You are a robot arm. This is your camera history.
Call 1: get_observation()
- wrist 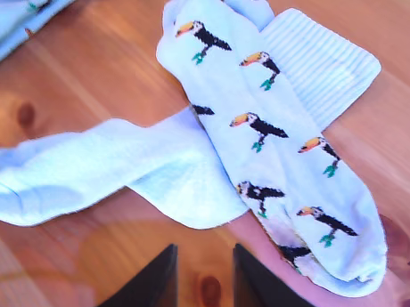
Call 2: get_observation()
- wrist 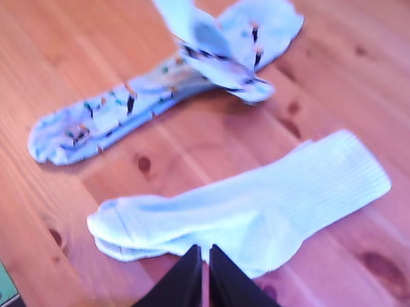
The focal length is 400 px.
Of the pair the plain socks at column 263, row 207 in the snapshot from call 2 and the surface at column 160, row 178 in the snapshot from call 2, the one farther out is the surface at column 160, row 178 in the snapshot from call 2.
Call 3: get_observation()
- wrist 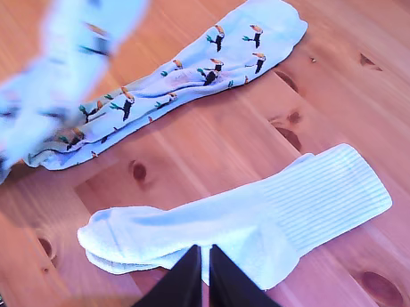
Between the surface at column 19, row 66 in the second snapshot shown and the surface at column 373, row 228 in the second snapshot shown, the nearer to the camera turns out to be the surface at column 373, row 228 in the second snapshot shown.
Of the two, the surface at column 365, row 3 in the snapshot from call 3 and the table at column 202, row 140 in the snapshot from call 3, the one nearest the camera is the table at column 202, row 140 in the snapshot from call 3.
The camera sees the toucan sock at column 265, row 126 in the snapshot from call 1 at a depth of 8.7 inches.
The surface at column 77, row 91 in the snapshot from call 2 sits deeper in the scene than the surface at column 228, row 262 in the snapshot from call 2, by 11.8 inches.
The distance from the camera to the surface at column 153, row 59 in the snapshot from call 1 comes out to 10.4 inches.
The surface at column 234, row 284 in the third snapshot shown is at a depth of 3.9 inches.
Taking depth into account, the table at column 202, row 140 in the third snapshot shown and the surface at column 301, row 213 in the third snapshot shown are 4.5 inches apart.
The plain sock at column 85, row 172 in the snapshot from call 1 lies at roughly 8.1 inches from the camera.
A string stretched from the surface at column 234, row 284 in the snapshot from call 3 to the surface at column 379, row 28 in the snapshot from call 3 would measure 17.5 inches.
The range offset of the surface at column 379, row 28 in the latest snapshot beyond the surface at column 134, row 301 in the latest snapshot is 6.6 inches.
